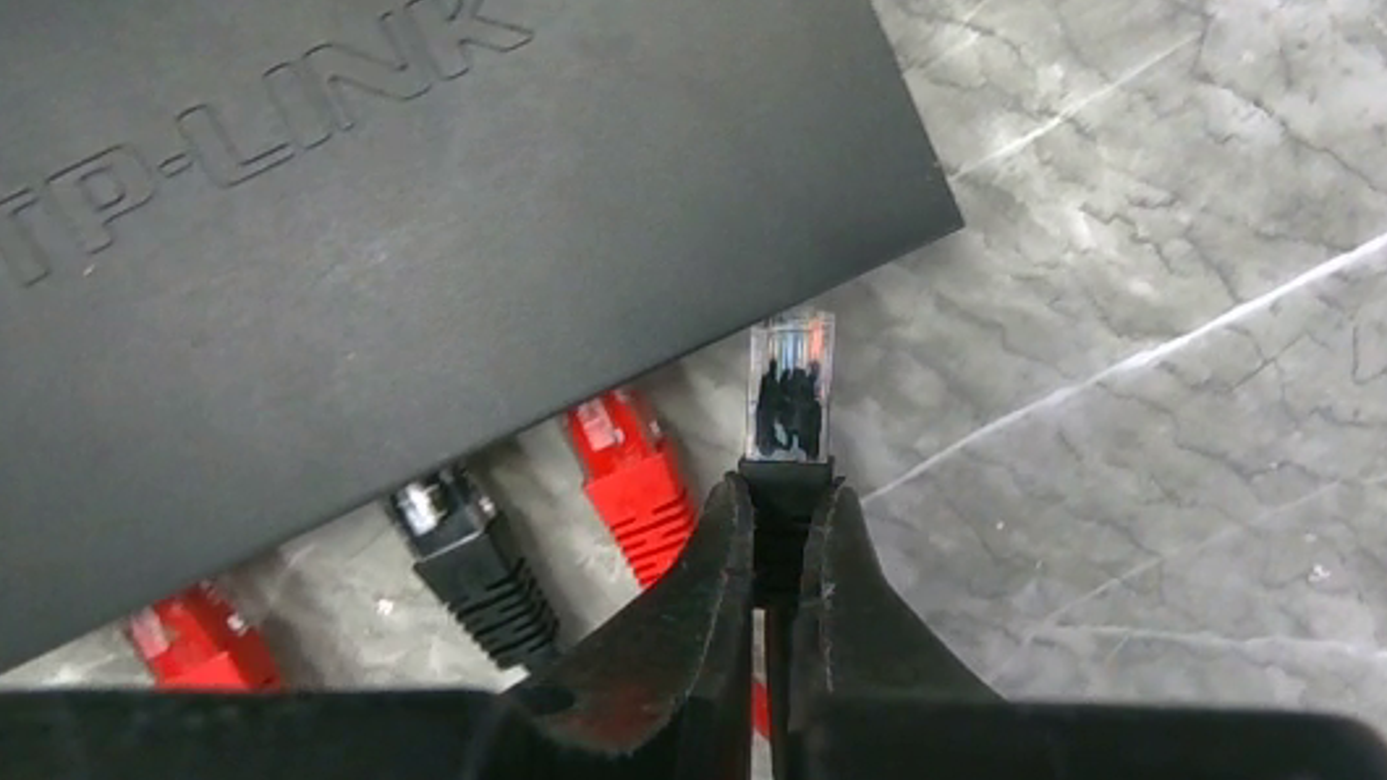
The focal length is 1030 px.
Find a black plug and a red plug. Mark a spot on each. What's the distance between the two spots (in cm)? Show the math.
Black plug: pixel (461, 548), depth ≈ 15.1 cm
Red plug: pixel (621, 485), depth ≈ 15.0 cm
Offset across the image ≈ 2.6 cm
Depth offset = 15.1 − 15.0 = 0.1 cm
Total distance = √(offset across the image² + depth offset²) = √(2.6² + 0.1²) = 2.6 cm
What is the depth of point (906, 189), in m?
0.128
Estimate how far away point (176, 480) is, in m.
0.134
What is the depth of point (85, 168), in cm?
12.6
